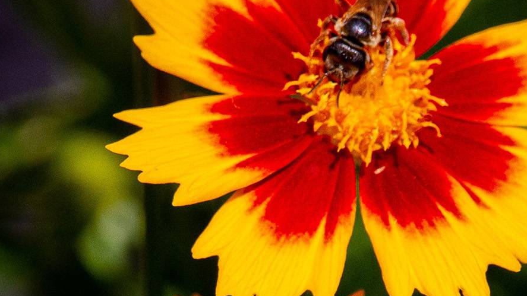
<question>What's the z-distance of the pollen-covered disc floret @ (370, 102) from the camera? I need it in mm. Number only.</question>
<answer>162</answer>
<question>The flower petal @ (473, 209) — depth? I need it in mm. Number only.</question>
<answer>159</answer>
<question>The pollen-covered disc floret @ (370, 102) — how long is it? I need it in mm. Number only.</question>
<answer>13</answer>
<question>How far is the pollen-covered disc floret @ (370, 102) located from the flower petal @ (473, 209)? I need it in mm. Number only.</question>
<answer>13</answer>
